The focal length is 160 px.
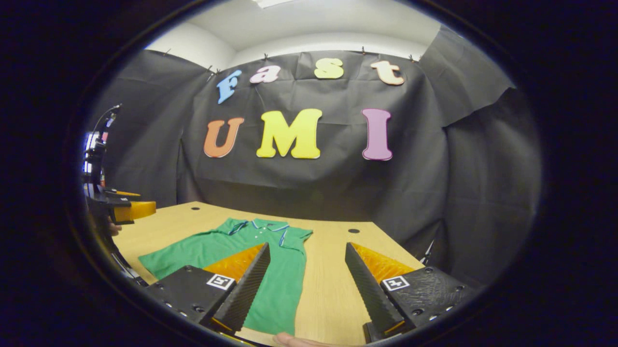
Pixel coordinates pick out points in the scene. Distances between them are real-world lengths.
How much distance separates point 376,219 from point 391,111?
0.666m

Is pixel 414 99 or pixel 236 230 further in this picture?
pixel 414 99

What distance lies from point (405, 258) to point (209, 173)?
1.108 metres

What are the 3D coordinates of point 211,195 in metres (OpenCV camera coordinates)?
(-0.638, 0.128, 0.845)

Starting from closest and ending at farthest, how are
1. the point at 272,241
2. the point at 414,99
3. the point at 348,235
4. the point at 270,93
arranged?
1. the point at 272,241
2. the point at 348,235
3. the point at 414,99
4. the point at 270,93

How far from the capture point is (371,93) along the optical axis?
28.97 inches

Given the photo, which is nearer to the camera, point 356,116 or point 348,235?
point 348,235

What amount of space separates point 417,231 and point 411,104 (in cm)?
80.4

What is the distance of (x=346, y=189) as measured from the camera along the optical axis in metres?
0.750

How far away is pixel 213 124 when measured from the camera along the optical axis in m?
0.878

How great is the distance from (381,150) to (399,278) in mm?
720

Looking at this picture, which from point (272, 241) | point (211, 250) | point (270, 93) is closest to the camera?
point (211, 250)

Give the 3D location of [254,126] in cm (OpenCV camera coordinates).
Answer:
(-33.6, -35.6, 83.9)

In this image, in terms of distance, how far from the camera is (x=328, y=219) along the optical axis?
2.594ft

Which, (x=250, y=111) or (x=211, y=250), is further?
(x=250, y=111)

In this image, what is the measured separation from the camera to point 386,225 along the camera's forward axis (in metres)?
0.710

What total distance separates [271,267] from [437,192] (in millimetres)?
837

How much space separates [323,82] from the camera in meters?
0.808

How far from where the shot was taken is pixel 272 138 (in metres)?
0.813

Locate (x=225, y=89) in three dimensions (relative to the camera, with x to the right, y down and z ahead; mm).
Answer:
(-690, -814, 915)

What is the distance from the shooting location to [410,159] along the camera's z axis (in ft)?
2.201

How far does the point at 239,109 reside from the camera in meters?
0.870

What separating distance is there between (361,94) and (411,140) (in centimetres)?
41.5
